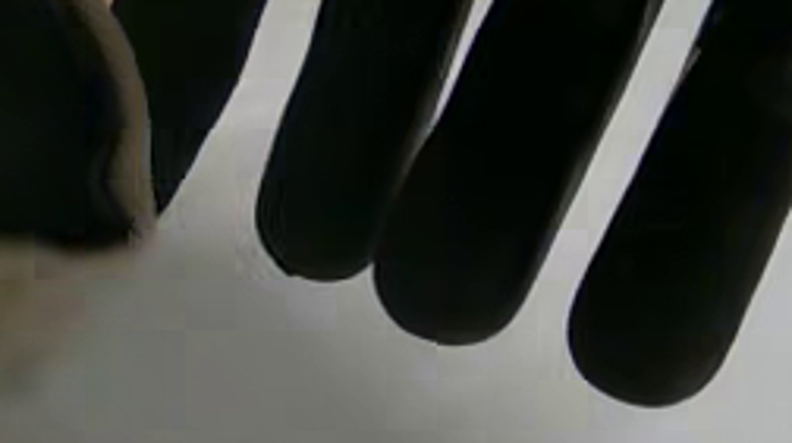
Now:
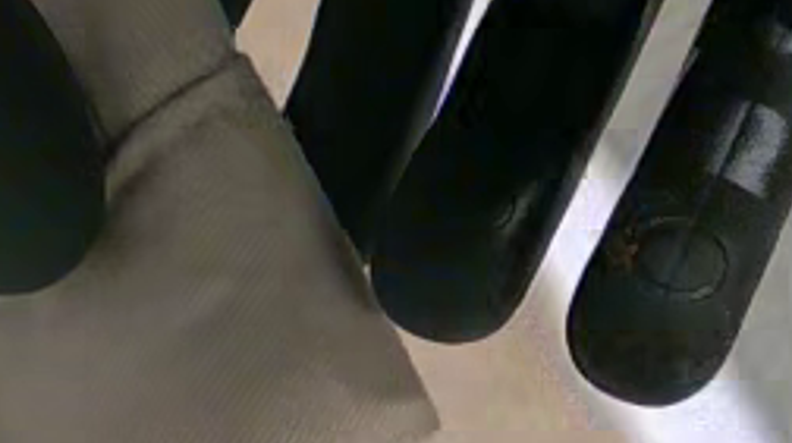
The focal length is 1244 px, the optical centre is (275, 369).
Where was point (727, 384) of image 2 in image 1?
out of view
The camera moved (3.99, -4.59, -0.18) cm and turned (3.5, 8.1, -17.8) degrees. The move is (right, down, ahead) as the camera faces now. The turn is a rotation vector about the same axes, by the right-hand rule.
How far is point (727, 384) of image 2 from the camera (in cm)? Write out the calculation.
Same point in image 1: out of view, so can't triangulate
Estimated depth ≈ 62.5 cm
